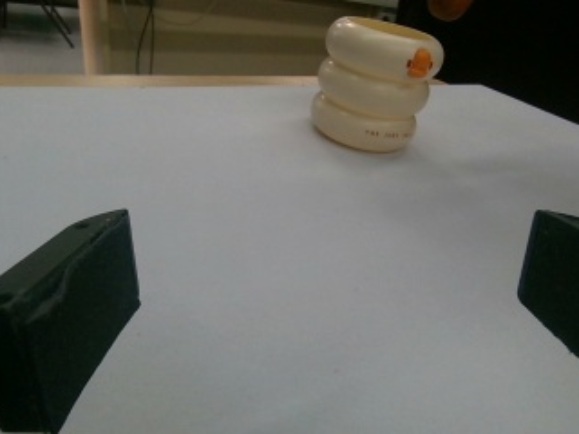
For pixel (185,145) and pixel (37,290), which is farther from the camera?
Pixel (185,145)
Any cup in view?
Yes
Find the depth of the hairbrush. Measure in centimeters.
Hairbrush not visible
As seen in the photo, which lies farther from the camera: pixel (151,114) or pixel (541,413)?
Pixel (151,114)
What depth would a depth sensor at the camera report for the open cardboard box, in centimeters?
No open cardboard box in this image
